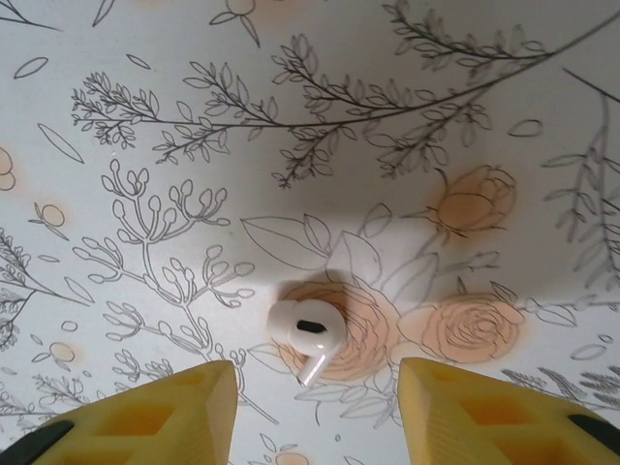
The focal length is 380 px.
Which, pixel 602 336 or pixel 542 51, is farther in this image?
pixel 602 336

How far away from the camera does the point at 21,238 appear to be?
11.4 centimetres

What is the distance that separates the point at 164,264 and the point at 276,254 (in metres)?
0.035

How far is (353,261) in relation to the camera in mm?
105

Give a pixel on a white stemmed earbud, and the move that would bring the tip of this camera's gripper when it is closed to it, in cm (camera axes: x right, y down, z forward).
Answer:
(308, 334), offset (-0.2, -0.7, 1.1)

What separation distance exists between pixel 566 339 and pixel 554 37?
0.081 m

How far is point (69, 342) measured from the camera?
131 mm

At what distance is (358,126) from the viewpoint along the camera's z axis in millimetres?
89

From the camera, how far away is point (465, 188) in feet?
0.304

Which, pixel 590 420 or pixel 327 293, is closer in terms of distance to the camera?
pixel 590 420

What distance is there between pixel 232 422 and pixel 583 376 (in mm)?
103

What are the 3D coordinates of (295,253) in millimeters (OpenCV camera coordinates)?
(-5, 6, 106)

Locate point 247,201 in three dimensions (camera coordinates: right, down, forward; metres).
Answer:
(-0.017, -0.008, 0.101)

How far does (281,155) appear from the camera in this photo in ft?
0.310

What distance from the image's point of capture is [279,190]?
98mm

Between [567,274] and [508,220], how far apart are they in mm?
23

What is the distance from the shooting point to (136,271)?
11.5cm

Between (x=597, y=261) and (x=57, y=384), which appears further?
(x=57, y=384)
